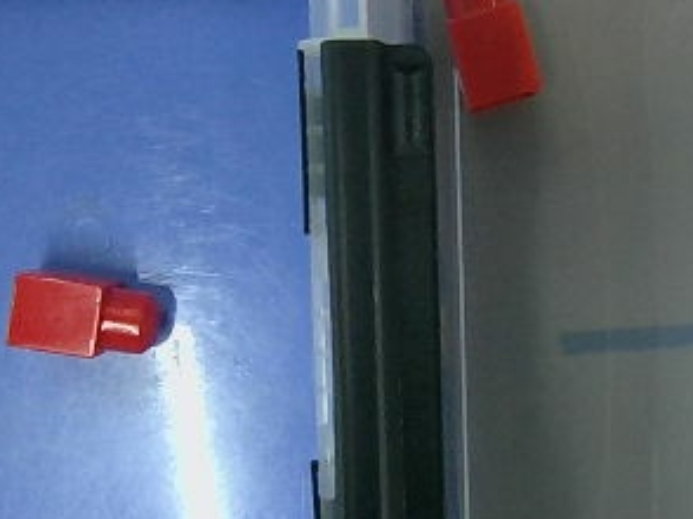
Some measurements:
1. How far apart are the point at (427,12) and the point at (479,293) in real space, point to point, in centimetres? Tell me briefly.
Somewhere around 12.4 centimeters.
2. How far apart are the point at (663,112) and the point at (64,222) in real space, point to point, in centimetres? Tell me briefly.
Somewhere around 26.7 centimeters.
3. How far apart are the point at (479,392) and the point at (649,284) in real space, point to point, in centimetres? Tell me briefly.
Somewhere around 8.9 centimeters.
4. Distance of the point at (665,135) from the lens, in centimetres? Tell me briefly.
About 47.0 centimeters from the camera.
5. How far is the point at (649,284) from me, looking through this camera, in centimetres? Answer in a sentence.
I'd say 47.3 centimeters.
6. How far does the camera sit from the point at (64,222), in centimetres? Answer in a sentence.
It's roughly 49.2 centimeters from the lens.
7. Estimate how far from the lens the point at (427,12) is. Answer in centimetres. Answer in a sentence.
Its depth is about 47.4 centimeters.
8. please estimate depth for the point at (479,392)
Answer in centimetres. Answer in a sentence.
I'd say 48.1 centimeters.
